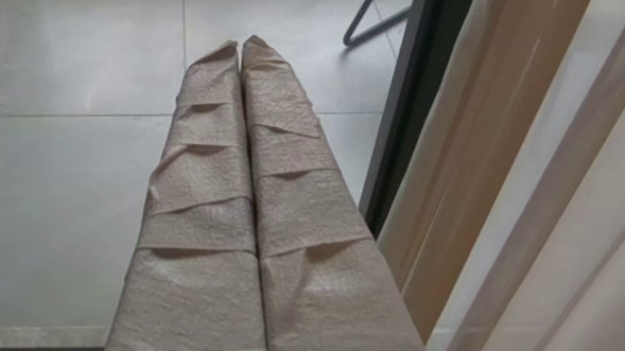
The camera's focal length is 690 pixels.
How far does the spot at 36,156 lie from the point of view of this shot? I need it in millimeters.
1538 millimeters
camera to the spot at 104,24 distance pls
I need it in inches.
73.6 inches
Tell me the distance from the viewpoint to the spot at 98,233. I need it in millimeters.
1442 millimeters
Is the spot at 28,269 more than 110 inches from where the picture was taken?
No
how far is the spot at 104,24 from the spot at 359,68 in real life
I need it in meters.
0.736 meters
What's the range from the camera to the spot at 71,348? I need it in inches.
50.1 inches
